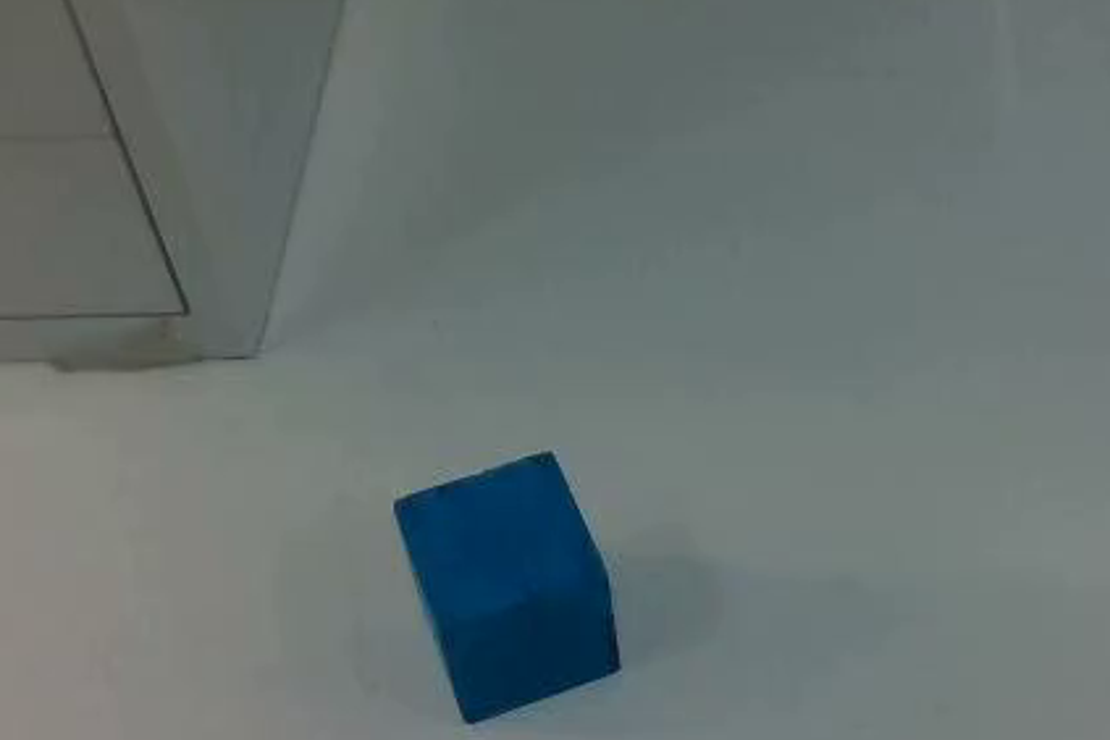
### Give me the width of the blue block, please. (in millimeters) Answer in JSON.
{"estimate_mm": 49}

### The blue block is how far from the camera? (in millimeters) Answer in JSON.
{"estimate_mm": 440}

